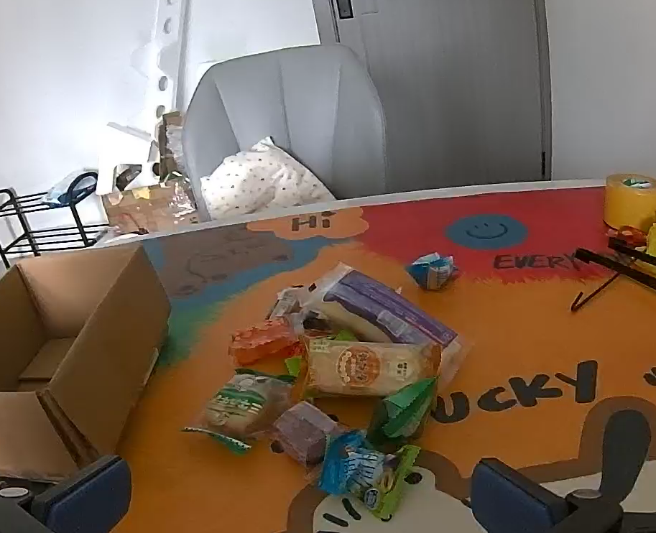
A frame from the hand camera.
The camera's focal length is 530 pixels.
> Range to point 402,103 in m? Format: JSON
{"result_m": 2.10}
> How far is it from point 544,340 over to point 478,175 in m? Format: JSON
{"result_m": 1.92}
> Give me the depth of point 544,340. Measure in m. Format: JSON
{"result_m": 0.43}
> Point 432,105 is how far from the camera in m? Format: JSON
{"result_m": 2.10}
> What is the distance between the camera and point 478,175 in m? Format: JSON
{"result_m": 2.23}
